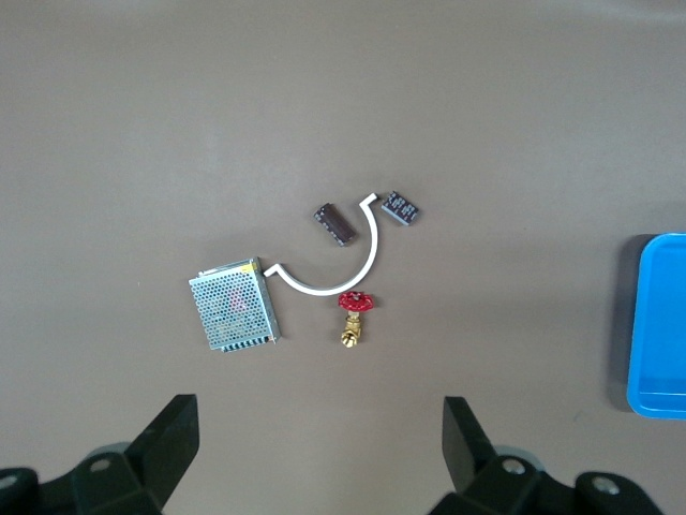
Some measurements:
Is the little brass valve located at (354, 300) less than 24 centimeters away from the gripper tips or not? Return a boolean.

false

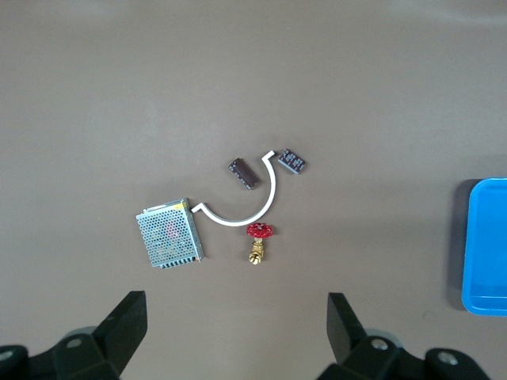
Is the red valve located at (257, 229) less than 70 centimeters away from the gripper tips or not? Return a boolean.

true

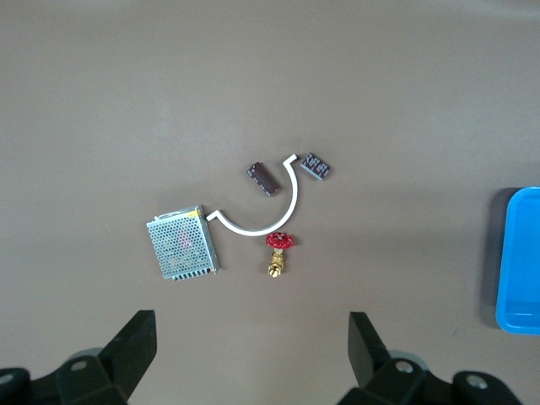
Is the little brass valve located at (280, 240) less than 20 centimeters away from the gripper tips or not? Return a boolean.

false

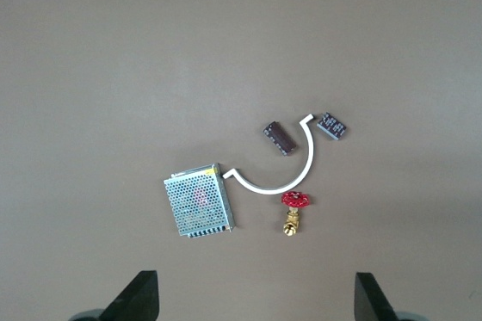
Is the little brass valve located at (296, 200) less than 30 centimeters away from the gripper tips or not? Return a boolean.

false

